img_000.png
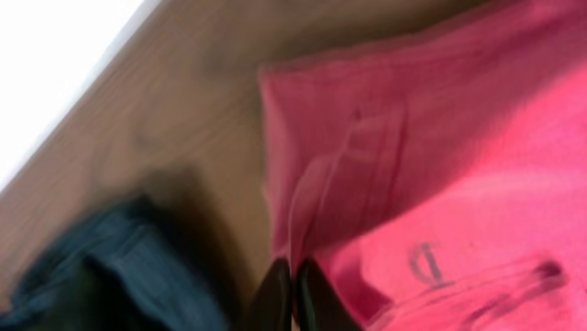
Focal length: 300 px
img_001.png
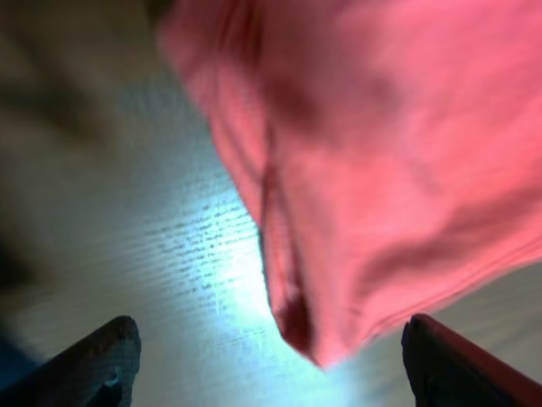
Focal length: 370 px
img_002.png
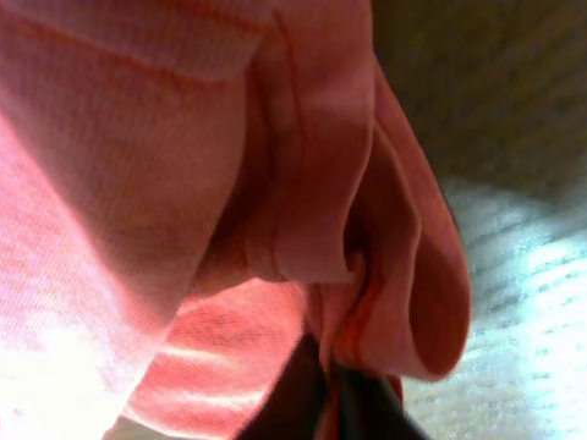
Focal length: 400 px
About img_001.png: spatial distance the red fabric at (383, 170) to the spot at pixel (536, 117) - 0.075 m
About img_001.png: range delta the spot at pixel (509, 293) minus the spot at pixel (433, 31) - 0.074 m
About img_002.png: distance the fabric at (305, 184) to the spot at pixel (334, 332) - 0.029 m
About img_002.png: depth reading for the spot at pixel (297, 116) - 0.067 m
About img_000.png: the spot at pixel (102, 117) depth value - 0.329 m
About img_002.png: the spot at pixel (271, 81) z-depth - 0.065 m
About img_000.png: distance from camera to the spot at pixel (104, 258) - 0.242 m
